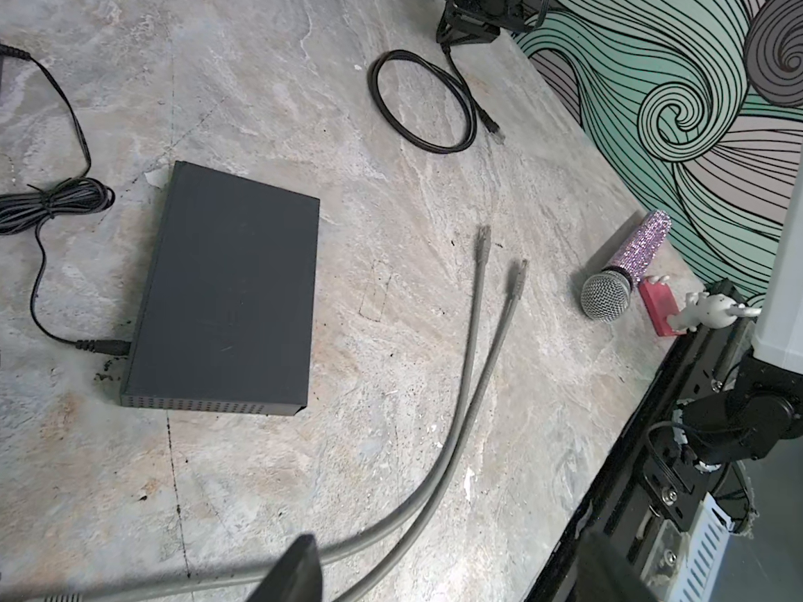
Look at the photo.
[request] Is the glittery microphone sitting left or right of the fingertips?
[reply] From what I can see, right.
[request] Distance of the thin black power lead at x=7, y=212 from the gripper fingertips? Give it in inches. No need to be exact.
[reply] Around 13 in, I'd say.
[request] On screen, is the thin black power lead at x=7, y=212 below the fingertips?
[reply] No.
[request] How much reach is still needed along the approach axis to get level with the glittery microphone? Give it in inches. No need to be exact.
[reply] Close to 14 in.
